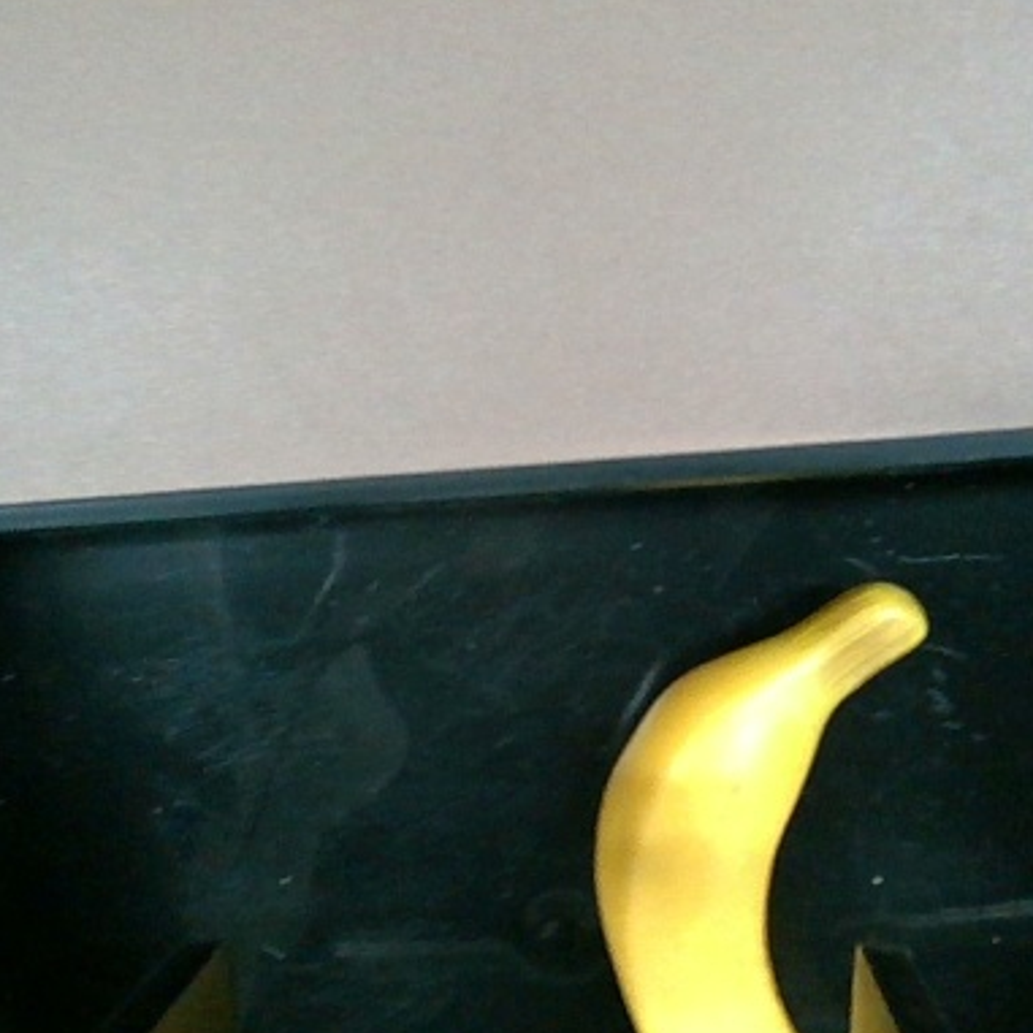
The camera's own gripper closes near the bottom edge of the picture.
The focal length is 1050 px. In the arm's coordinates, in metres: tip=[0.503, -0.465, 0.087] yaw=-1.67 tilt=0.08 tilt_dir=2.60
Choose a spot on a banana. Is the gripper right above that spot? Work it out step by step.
Banana: at (717, 863)
Going straight down, the gripper lands at: (580, 804)
Error right in the picture ≈ 0.031 m
Error up in the picture ≈ -0.001 m
Picture right, in the arm's axes = (cos(yaw), sin(yaw)) = (cos(-1.67), sin(-1.67)) = (-0.099, -0.995)
Picture up, in the arm's axes = (-sin(yaw), cos(yaw)) = (0.995, -0.099)
Move = error right · picture right + error up · picture up = 0.031 · (-0.099, -0.995) + (-0.001) · (0.995, -0.099) = (-0.004, -0.031) m
Target = tip + move = (0.503, -0.465) + (-0.004, -0.031) = (0.499, -0.496) m
Distance to move = √((-0.004)² + (-0.031)²) = 0.031 m
Lined up (within 0.02 m)? 0.031 ≥ 0.02, so no
